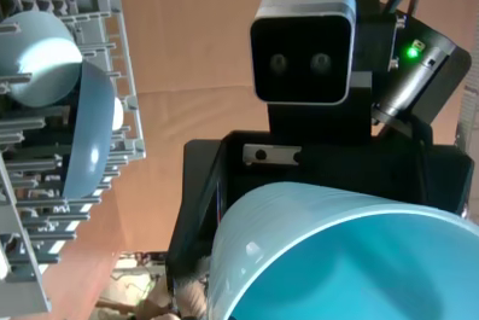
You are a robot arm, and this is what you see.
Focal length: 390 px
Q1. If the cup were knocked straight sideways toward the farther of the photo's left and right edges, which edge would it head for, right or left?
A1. Left.

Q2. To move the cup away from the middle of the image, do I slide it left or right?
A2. Right.

